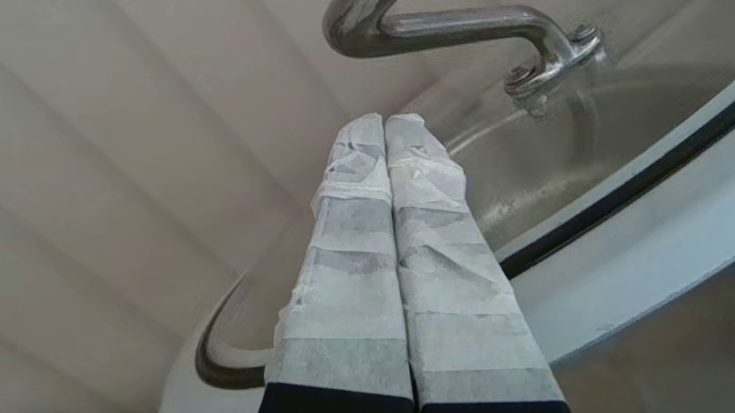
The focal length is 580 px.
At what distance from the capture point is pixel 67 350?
0.425m

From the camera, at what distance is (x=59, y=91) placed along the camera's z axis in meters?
0.333

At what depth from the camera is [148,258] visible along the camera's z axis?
1.363ft

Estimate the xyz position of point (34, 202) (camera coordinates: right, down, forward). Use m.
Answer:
(-0.216, -0.002, 0.360)

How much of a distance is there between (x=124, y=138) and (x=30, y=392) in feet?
0.716

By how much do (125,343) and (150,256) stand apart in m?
0.081

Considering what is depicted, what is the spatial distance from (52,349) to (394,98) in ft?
1.036

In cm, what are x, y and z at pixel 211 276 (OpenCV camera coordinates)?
(-12.1, 5.4, 44.6)

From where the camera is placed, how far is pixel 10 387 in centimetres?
42.0

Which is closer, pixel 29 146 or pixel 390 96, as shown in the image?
pixel 29 146

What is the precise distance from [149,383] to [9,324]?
0.122 metres

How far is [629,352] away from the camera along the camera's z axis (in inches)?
14.41

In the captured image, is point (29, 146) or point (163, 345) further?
point (163, 345)

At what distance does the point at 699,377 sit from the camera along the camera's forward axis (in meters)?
0.342

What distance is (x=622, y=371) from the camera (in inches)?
14.22

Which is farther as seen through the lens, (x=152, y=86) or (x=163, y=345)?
(x=163, y=345)

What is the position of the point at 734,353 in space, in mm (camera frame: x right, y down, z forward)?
(206, 82, 340)

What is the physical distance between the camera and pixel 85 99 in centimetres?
34.2

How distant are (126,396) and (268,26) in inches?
12.60

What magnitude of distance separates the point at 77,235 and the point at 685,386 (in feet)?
1.275

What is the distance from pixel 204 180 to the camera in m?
0.403
